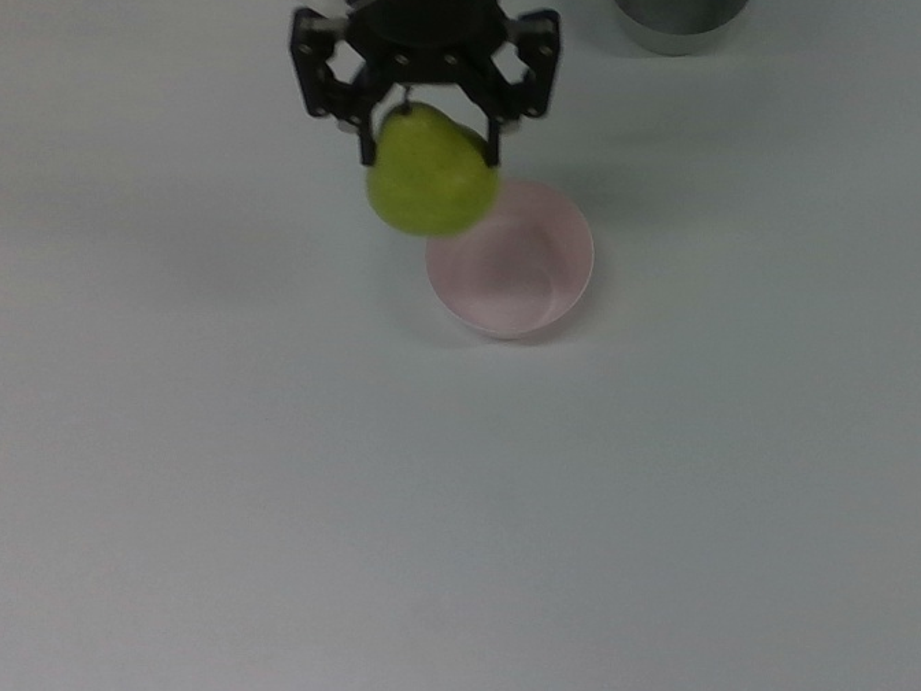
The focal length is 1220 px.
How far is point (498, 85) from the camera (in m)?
0.683
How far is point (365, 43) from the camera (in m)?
0.628
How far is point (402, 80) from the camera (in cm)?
65.1
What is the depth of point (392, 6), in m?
0.578
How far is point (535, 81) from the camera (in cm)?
65.3
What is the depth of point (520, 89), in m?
0.679
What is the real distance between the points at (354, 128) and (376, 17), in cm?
11.1
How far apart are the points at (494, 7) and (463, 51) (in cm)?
3.7
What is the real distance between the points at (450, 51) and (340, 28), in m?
0.058
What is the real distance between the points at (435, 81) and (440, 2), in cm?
8.3
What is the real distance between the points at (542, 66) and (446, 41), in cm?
6.8
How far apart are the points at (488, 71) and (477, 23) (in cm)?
6.8
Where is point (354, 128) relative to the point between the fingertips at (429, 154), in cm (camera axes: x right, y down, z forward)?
-3.9, -1.3, -3.1
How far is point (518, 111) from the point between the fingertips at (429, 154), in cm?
6.8
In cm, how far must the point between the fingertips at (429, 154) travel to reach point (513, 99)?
7.0
